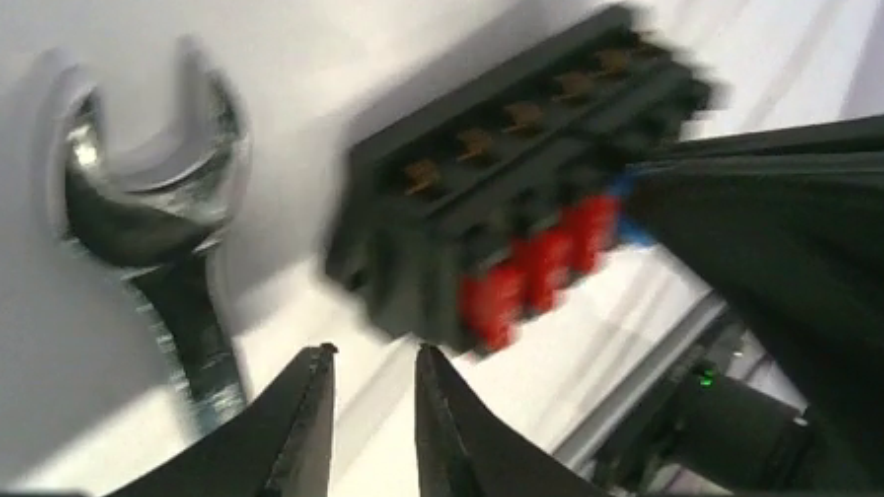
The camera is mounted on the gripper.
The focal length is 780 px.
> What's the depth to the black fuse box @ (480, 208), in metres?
0.150 metres.
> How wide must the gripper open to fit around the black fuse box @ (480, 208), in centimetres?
5.0 centimetres.
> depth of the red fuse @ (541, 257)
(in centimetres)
15.9 centimetres.
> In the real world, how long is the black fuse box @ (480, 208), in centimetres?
9.6 centimetres.
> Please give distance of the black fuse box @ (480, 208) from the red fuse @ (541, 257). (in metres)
0.019 metres.
